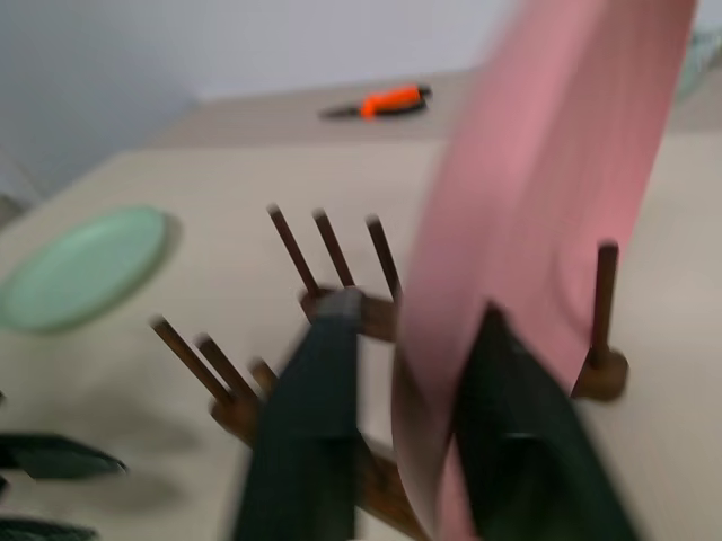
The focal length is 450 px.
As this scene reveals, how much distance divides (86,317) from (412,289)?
43.8 cm

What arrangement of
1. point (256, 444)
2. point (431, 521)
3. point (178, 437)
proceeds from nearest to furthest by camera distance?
1. point (256, 444)
2. point (431, 521)
3. point (178, 437)

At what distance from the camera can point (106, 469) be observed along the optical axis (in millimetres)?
214

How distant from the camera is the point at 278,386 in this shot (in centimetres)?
6.7

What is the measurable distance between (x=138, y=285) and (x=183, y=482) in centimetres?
23.7

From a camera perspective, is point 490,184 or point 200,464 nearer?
point 490,184

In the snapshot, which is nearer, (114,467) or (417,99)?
(114,467)

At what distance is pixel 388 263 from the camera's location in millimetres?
244

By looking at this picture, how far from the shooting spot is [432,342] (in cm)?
7.2

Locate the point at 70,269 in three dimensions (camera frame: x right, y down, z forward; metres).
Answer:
(-0.328, 0.000, 0.508)

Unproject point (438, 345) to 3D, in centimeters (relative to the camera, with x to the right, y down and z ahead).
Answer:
(1.3, 1.2, 7.2)

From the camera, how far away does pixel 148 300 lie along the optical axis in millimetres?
412

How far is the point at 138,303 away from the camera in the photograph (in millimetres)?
414

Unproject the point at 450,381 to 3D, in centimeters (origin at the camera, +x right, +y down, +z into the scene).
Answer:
(1.5, 1.8, 7.1)

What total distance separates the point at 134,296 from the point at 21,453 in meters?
0.221

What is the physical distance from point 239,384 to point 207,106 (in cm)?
76.0

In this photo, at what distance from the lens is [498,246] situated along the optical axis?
6.7 cm

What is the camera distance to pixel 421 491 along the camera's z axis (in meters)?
0.082

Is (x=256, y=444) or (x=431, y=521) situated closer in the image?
(x=256, y=444)

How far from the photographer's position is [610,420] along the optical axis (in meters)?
0.210

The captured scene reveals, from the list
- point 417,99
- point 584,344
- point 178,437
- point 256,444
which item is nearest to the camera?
point 256,444

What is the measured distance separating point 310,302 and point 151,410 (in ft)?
0.446

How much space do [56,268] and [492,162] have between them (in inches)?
22.84
